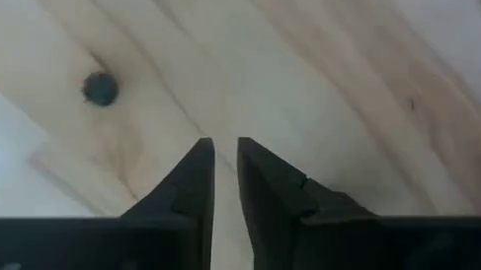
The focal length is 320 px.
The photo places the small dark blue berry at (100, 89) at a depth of 14 cm.
